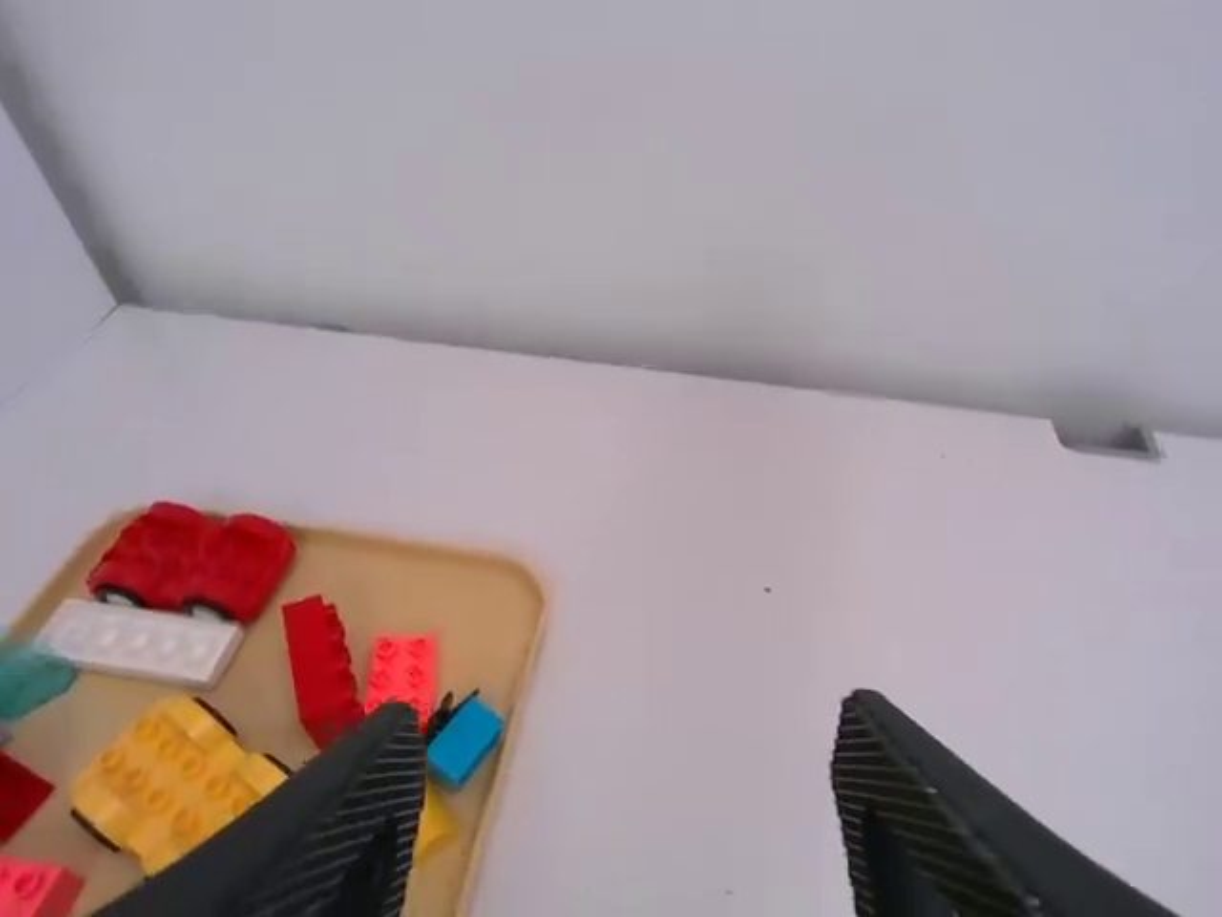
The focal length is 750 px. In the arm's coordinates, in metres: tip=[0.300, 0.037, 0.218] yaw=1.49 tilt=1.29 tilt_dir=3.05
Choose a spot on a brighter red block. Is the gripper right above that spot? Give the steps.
Brighter red block: at (403, 673)
Going straight down, the gripper lands: below the picture
Offset right in the picture ≈ -0.107 m
Offset up in the picture ≈ 0.154 m
Picture right, in the arm's axes = (cos(yaw), sin(yaw)) = (cos(1.49), sin(1.49)) = (0.081, 0.997)
Picture up, in the arm's axes = (-sin(yaw), cos(yaw)) = (-0.997, 0.081)
Move = offset right × picture right + offset up × picture up = -0.107 × (0.081, 0.997) + 0.154 × (-0.997, 0.081) = (-0.162, -0.094) m
Target = tip + move = (0.300, 0.037) + (-0.162, -0.094) = (0.138, -0.057) m
Distance to move = √((-0.162)² + (-0.094)²) = 0.187 m
Lined up (within 0.02 m)? 0.187 ≥ 0.02, so no
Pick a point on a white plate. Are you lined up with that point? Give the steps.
White plate: at (144, 644)
Going straight down, the gripper lands: below the picture
Offset right in the picture ≈ -0.240 m
Offset up in the picture ≈ 0.167 m
Picture right, in the arm's axes = (cos(yaw), sin(yaw)) = (cos(1.49), sin(1.49)) = (0.081, 0.997)
Picture up, in the arm's axes = (-sin(yaw), cos(yaw)) = (-0.997, 0.081)
Move = offset right × picture right + offset up × picture up = -0.240 × (0.081, 0.997) + 0.167 × (-0.997, 0.081) = (-0.186, -0.226) m
Target = tip + move = (0.300, 0.037) + (-0.186, -0.226) = (0.114, -0.189) m
Distance to move = √((-0.186)² + (-0.226)²) = 0.293 m
Lined up (within 0.02 m)? 0.293 ≥ 0.02, so no
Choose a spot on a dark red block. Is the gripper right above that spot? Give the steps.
Dark red block: at (321, 669)
Going straight down, the gripper lands: below the picture
Offset right in the picture ≈ -0.138 m
Offset up in the picture ≈ 0.142 m
Picture right, in the arm's axes = (cos(yaw), sin(yaw)) = (cos(1.49), sin(1.49)) = (0.081, 0.997)
Picture up, in the arm's axes = (-sin(yaw), cos(yaw)) = (-0.997, 0.081)
Move = offset right × picture right + offset up × picture up = -0.138 × (0.081, 0.997) + 0.142 × (-0.997, 0.081) = (-0.153, -0.126) m
Target = tip + move = (0.300, 0.037) + (-0.153, -0.126) = (0.147, -0.089) m
Distance to move = √((-0.153)² + (-0.126)²) = 0.198 m
Lined up (within 0.02 m)? 0.198 ≥ 0.02, so no
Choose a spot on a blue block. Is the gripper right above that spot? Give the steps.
Blue block: at (463, 738)
Going straight down, the gripper lands: below the picture
Offset right in the picture ≈ -0.069 m
Offset up in the picture ≈ 0.113 m
Picture right, in the arm's axes = (cos(yaw), sin(yaw)) = (cos(1.49), sin(1.49)) = (0.081, 0.997)
Picture up, in the arm's axes = (-sin(yaw), cos(yaw)) = (-0.997, 0.081)
Move = offset right × picture right + offset up × picture up = -0.069 × (0.081, 0.997) + 0.113 × (-0.997, 0.081) = (-0.118, -0.060) m
Target = tip + move = (0.300, 0.037) + (-0.118, -0.060) = (0.182, -0.023) m
Distance to move = √((-0.118)² + (-0.060)²) = 0.132 m
Lined up (within 0.02 m)? 0.132 ≥ 0.02, so no
